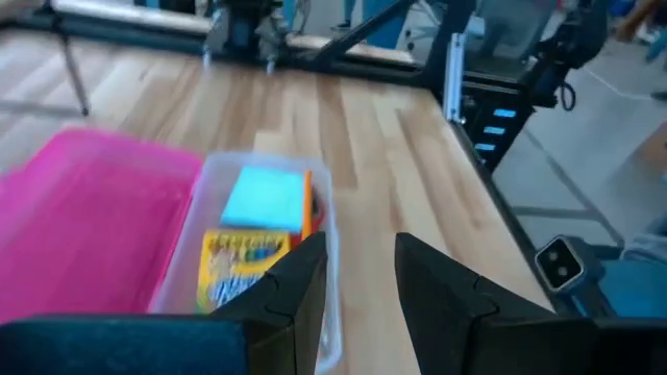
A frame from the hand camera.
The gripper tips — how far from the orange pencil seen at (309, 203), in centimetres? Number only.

22.6

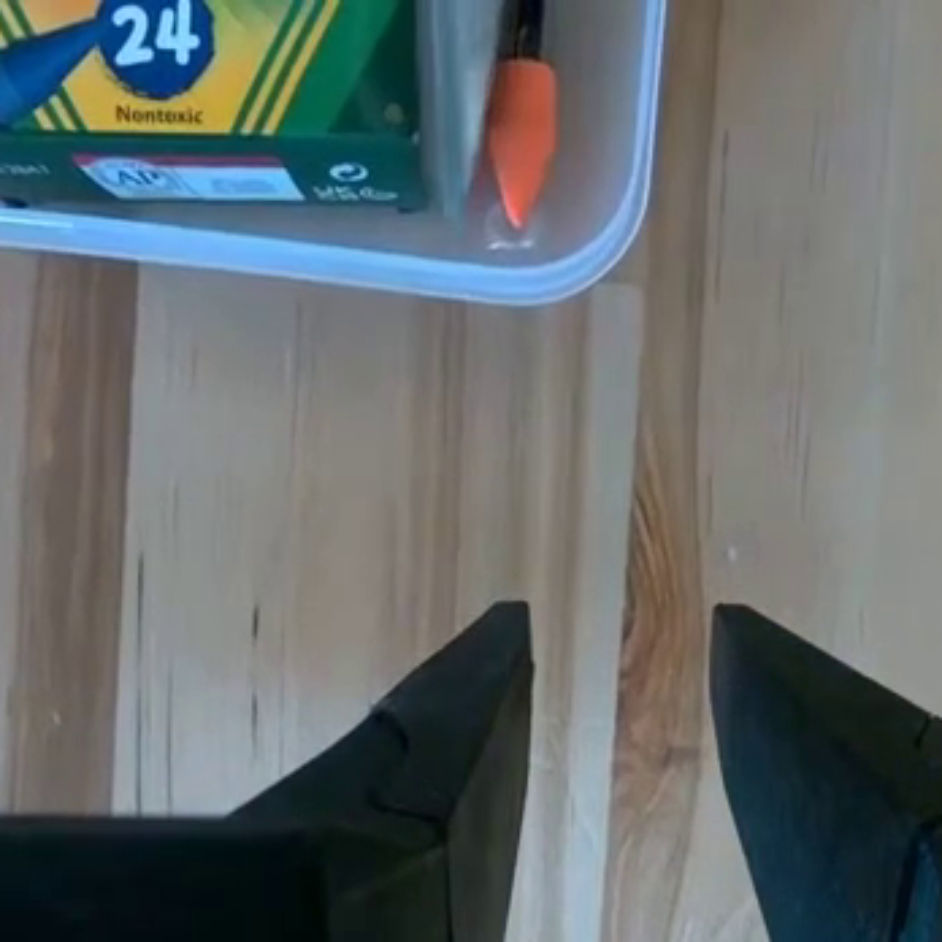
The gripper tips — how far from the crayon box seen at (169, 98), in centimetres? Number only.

9.6

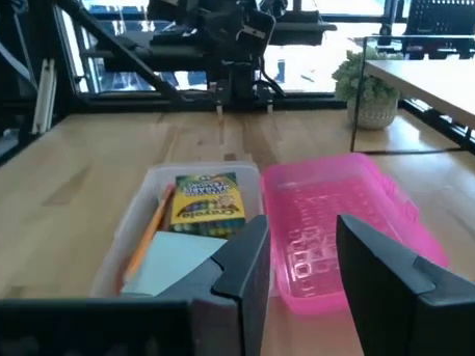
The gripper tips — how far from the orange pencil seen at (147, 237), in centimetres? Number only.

23.9

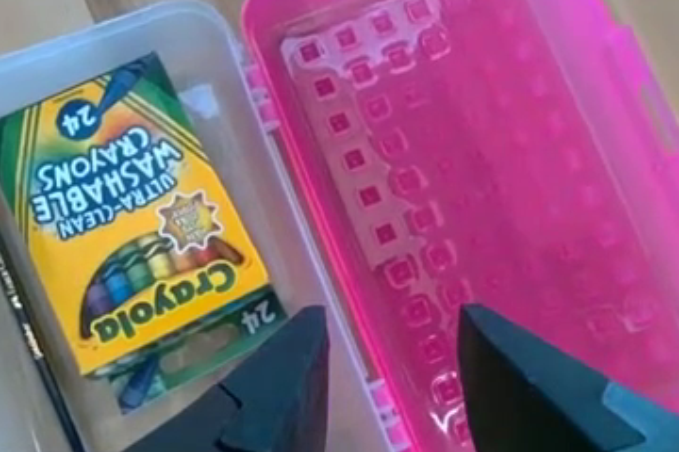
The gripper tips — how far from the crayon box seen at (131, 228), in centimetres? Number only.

13.7

